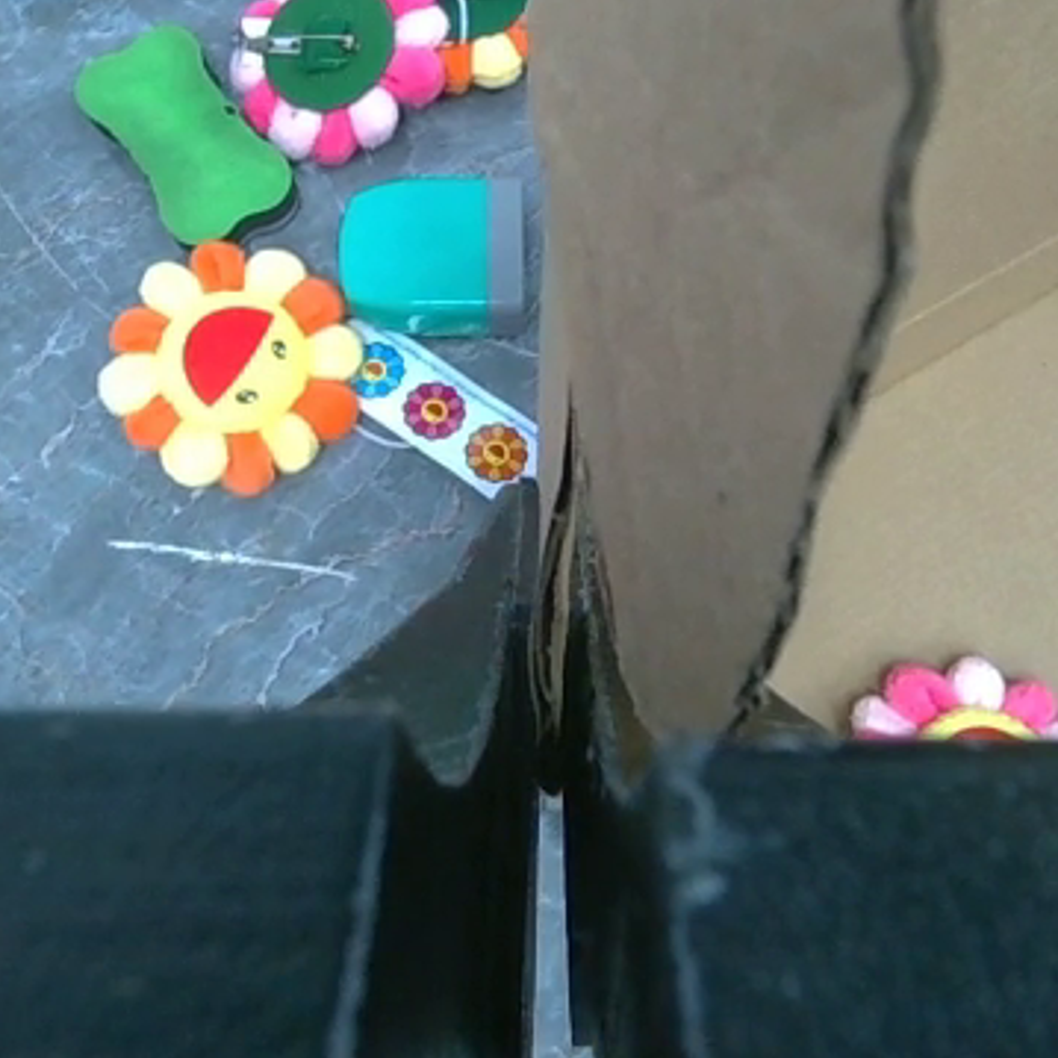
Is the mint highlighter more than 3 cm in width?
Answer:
Yep
